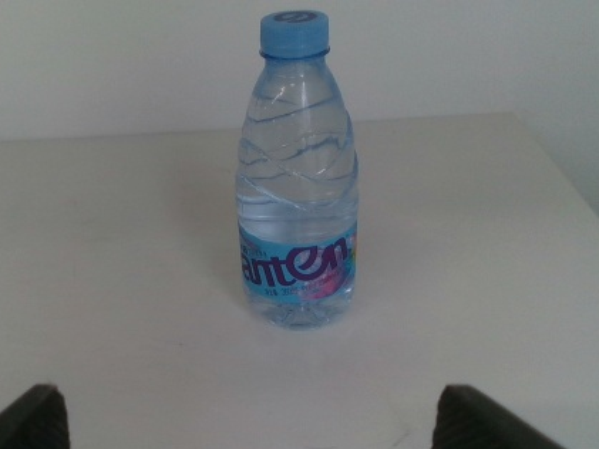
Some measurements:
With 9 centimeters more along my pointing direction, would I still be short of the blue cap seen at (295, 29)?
Yes
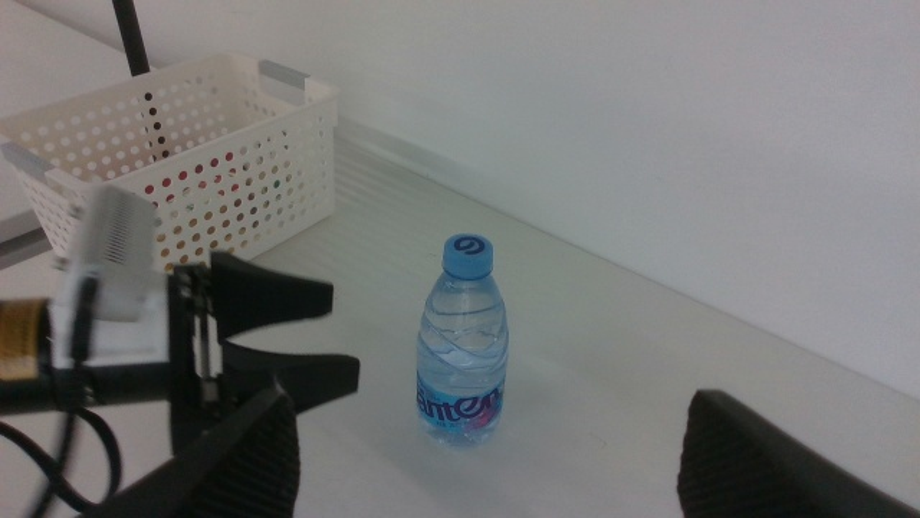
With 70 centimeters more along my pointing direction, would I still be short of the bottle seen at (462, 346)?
No
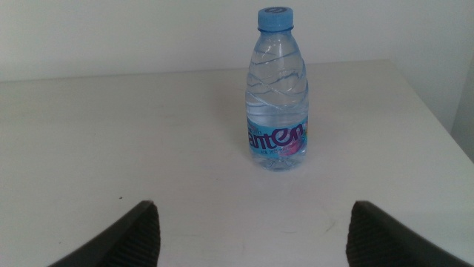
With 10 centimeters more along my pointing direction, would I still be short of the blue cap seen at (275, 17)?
Yes
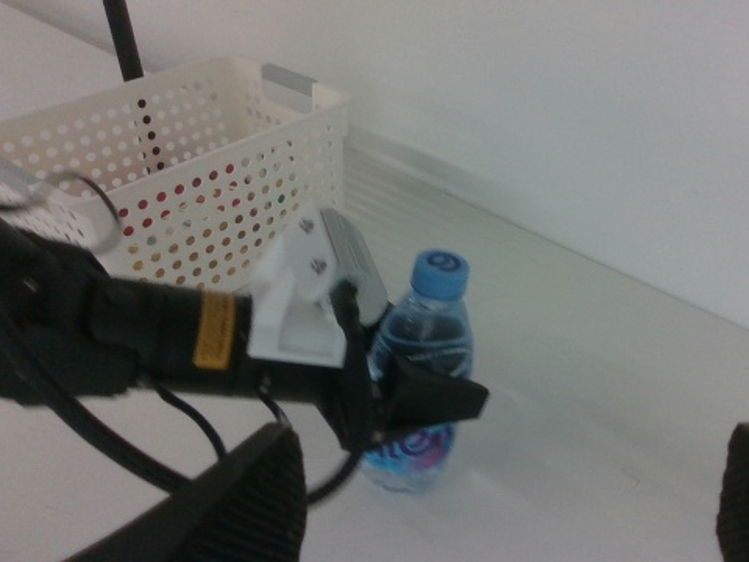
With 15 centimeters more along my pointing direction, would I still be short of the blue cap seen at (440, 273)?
Yes
